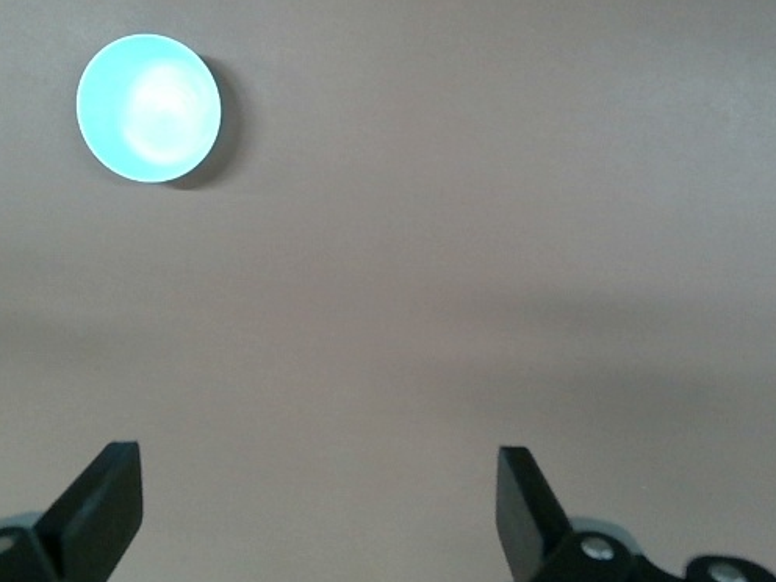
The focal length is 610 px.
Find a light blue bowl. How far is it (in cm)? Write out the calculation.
Pixel: (147, 96)
Edge pixels: (148, 35), (148, 182)
Size in pixels = 182 - 35 = 147 px
Physical size ≈ 12.0 cm
Depth = focal length · physical size / size in pixels = 610 · 12.0 / 147 = 49.8 cm
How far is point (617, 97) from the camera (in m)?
0.527
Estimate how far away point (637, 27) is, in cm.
51.9
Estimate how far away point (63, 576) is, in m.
0.112
